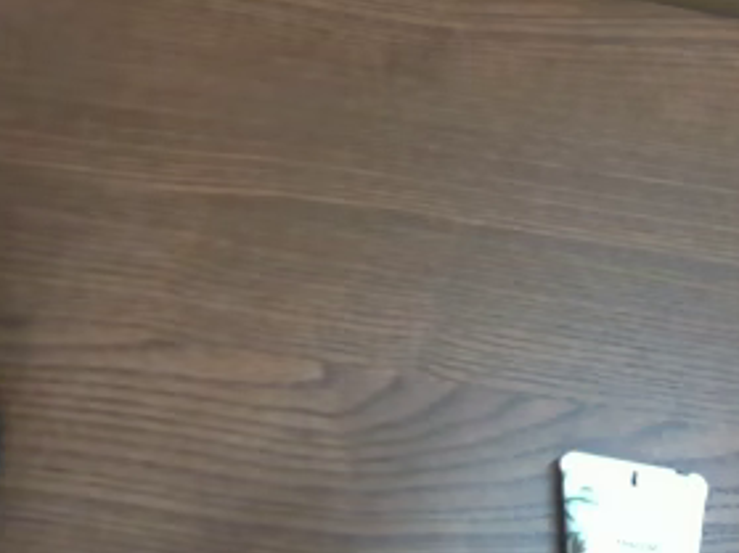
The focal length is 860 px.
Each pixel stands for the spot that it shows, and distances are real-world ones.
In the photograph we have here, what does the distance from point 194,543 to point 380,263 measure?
0.166m

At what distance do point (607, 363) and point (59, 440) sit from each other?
0.894ft

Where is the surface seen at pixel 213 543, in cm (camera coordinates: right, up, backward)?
(-7.2, -12.6, -41.4)

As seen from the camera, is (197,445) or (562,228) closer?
(197,445)

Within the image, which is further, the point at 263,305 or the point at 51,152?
the point at 51,152

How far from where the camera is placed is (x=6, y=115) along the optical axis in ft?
1.665

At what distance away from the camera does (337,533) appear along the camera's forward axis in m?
0.411

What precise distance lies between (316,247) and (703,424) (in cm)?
22.2

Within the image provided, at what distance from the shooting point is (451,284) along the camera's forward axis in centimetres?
45.6

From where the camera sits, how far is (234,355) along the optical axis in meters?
0.448

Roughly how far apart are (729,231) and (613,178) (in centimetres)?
7.2

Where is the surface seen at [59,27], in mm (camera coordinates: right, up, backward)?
(-168, 137, -528)

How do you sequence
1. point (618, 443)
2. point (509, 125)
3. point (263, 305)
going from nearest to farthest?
point (618, 443) < point (263, 305) < point (509, 125)

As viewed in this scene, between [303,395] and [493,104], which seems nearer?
[303,395]

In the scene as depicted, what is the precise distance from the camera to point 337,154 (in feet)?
1.603

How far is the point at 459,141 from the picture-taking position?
0.488 m

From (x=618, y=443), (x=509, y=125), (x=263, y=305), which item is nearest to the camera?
(x=618, y=443)

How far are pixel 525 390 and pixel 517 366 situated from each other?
13 millimetres

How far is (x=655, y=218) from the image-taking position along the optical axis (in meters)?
0.464

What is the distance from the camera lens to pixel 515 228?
1.527ft

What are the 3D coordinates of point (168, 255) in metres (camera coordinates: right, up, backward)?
(-0.101, 0.010, -0.471)

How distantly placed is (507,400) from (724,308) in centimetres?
13.0

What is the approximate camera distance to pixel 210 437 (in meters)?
0.433
